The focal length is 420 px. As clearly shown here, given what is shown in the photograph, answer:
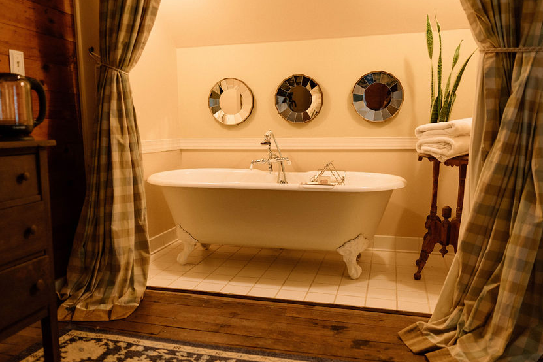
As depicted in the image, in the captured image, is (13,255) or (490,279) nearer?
(13,255)

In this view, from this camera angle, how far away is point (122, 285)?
7.58 feet

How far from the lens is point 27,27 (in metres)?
2.20

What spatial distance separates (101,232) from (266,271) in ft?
3.68

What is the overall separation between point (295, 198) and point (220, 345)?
39.9 inches

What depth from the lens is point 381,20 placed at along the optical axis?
10.3ft

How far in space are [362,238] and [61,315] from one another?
5.85 feet

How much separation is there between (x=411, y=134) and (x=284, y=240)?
1.33m

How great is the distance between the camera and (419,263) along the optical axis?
2.68 metres

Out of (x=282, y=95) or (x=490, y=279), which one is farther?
(x=282, y=95)

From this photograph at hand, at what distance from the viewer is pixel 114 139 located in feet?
7.47

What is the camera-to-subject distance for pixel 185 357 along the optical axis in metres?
1.79

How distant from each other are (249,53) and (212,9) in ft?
1.48

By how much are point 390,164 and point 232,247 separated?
1426 millimetres

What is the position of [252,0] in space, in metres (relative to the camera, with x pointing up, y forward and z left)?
(1.38, 3.19, 0.15)

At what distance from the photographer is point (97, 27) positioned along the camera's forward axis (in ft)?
8.39

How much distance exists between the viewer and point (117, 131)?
230 cm

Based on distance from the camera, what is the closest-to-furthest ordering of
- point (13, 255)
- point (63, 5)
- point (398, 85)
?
point (13, 255), point (63, 5), point (398, 85)

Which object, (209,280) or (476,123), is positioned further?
(209,280)

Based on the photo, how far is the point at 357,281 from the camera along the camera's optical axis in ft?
8.74

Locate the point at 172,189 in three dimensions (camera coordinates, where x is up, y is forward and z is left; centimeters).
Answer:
(-6, 279, 66)

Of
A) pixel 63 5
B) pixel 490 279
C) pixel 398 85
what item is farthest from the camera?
pixel 398 85

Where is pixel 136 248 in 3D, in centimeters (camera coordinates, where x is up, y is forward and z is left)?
(-39, 241, 79)
